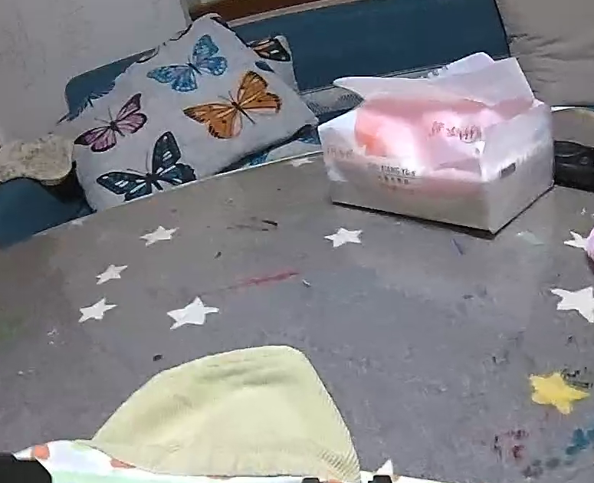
pixel (59, 369) range from camera (mm): 286
depth at the grey star-printed table at (419, 323) (mm): 245
Distance (the pink tissue pack at (442, 162), pixel (154, 76)) (mm): 1367
farther target (pixel (505, 430), the black box at (588, 166)): black box at (588, 166)
camera range to the pink tissue pack at (442, 162) (mm): 298
spatial distance the black box at (588, 166) to pixel (66, 216) (mm): 1398
closest to lens, pixel (154, 76) or pixel (123, 476): pixel (123, 476)
sensor-to-pixel (185, 53) distance (mm): 1527
